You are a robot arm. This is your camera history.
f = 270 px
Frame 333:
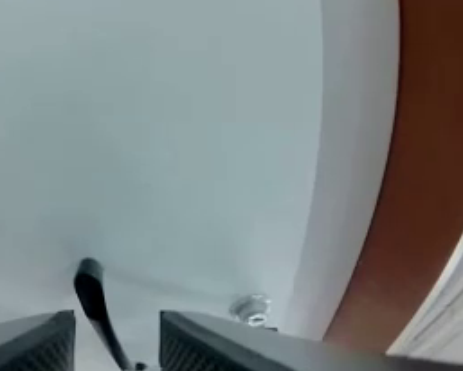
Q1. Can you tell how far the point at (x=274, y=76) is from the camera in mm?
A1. I'd say 85 mm.

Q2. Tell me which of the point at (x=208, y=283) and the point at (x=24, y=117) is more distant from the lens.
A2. It's the point at (x=208, y=283).

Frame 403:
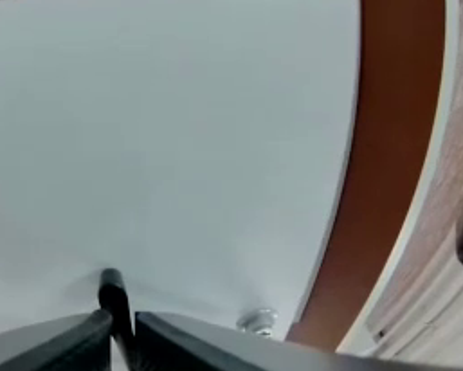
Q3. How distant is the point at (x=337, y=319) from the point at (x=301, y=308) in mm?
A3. approx 61 mm

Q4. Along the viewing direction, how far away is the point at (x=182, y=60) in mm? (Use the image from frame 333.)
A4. Its depth is about 74 mm.

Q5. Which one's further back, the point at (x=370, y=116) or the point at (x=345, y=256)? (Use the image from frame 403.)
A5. The point at (x=345, y=256) sits farther back.

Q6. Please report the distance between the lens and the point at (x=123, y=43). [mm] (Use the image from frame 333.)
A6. About 66 mm from the camera.

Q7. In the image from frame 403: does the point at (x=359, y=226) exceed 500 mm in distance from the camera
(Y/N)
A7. N

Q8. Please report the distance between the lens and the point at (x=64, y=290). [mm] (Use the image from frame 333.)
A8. The depth is 98 mm.

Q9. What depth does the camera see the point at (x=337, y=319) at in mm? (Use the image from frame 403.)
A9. 247 mm.

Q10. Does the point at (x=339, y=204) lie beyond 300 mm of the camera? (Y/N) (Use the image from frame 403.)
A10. N

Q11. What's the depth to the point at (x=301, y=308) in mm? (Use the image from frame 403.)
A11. 303 mm, roughly.

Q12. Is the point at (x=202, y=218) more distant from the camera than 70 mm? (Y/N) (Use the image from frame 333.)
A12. Y

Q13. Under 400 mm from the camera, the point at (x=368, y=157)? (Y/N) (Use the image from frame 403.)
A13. Y

